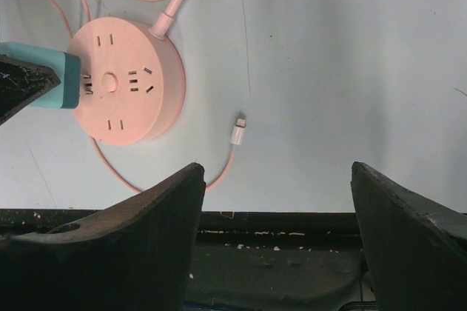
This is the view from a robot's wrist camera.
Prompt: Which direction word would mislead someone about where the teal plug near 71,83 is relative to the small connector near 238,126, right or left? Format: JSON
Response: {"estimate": "right"}

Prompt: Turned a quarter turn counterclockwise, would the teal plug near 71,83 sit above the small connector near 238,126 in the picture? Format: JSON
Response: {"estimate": "no"}

